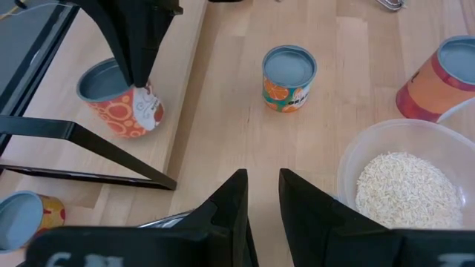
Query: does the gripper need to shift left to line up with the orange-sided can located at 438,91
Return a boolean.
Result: false
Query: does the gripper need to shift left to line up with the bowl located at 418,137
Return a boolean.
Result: false
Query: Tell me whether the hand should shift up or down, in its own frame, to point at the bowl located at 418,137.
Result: You'd move down.
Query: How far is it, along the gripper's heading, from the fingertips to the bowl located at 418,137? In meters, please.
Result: 0.152 meters.
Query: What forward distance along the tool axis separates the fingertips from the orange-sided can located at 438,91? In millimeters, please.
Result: The orange-sided can located at 438,91 is 161 millimeters ahead.
